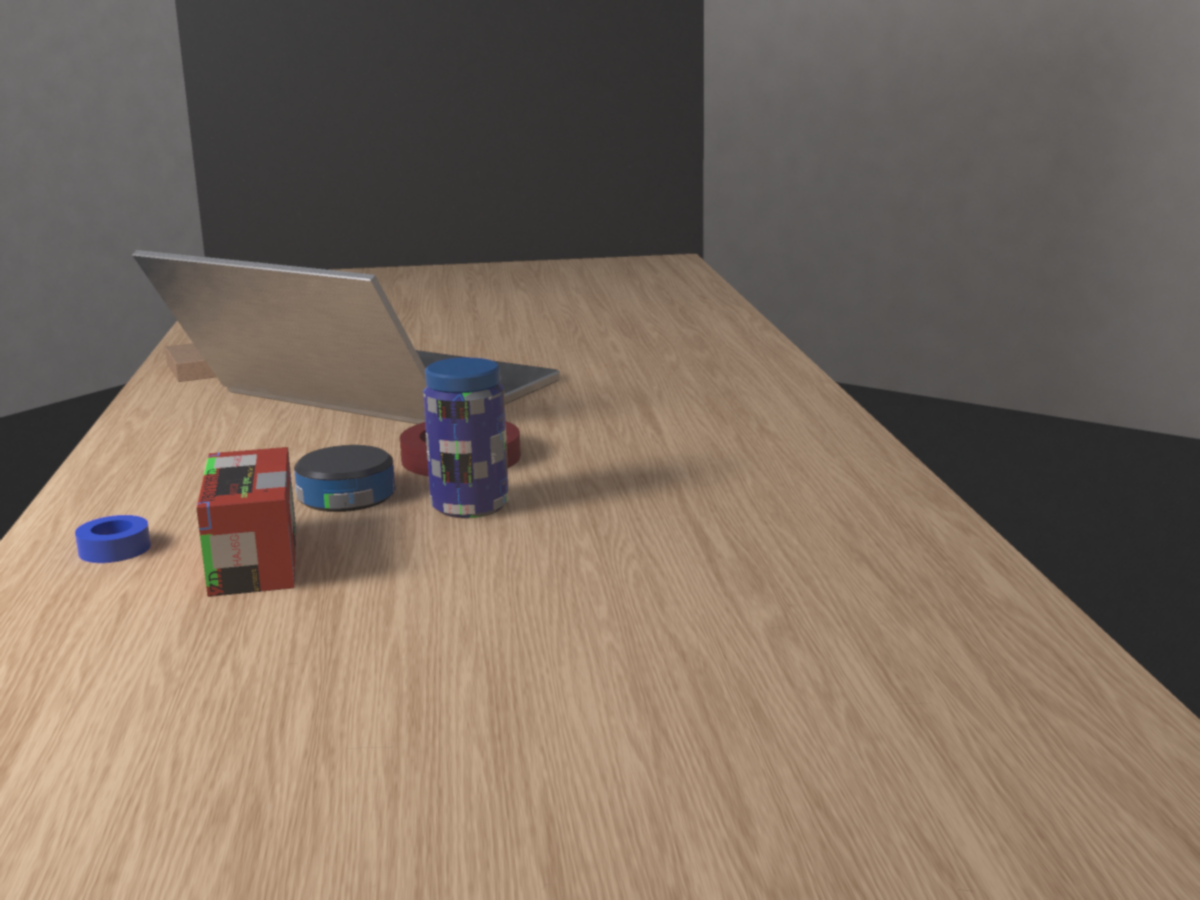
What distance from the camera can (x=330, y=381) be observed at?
4.546 ft

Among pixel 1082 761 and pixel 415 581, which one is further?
pixel 415 581

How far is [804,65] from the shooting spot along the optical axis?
4.488 metres

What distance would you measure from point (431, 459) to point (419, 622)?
0.212 meters

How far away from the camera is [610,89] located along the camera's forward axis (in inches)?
84.98

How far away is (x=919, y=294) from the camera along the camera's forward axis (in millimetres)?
4465

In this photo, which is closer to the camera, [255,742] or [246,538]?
[255,742]

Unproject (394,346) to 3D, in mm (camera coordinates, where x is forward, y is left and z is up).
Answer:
(1279, 196, 99)

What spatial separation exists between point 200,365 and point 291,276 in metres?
0.341

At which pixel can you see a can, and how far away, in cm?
(344, 478), 112.5 cm

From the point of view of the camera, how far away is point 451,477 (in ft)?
3.613

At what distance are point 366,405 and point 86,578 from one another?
428 mm

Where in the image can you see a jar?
[466, 437]

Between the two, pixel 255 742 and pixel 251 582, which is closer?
pixel 255 742

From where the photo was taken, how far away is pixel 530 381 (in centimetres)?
147.3

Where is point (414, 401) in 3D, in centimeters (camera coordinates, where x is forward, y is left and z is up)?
(134.1, 18.6, 4.9)

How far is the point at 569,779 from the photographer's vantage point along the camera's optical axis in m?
0.738

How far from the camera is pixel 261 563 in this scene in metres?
0.978

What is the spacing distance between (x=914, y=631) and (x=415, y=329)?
1.025 m
